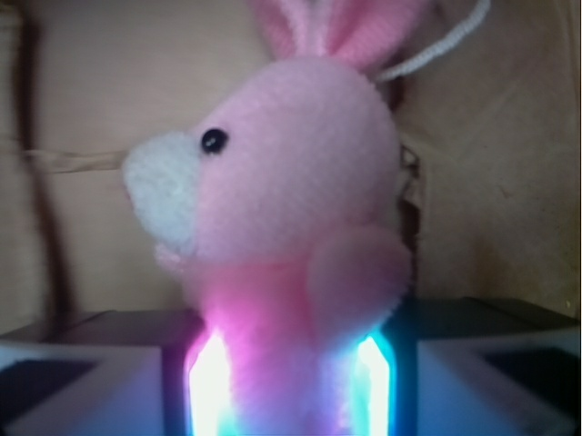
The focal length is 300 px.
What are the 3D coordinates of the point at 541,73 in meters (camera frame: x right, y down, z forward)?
(0.074, -0.042, 0.075)

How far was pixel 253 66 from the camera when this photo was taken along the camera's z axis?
79 mm

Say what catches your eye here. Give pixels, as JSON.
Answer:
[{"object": "fluffy pink plush bunny", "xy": [292, 199]}]

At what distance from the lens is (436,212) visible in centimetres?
8.2

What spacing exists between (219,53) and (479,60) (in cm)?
7.0

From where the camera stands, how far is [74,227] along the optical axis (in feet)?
0.27

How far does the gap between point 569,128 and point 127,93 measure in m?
0.13

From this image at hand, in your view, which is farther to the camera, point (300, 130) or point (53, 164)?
point (53, 164)

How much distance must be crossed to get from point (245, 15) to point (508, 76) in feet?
0.24

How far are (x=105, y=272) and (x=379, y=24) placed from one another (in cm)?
9.6

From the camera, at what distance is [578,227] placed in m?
0.08

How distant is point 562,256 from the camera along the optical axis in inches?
3.23

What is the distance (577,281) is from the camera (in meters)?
0.08

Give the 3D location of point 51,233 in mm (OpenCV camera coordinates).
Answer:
(-65, 3, 83)

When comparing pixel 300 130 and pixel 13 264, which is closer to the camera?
pixel 300 130

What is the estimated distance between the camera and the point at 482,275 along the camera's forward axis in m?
0.08

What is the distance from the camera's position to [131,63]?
7.9 centimetres

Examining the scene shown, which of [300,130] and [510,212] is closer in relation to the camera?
[300,130]
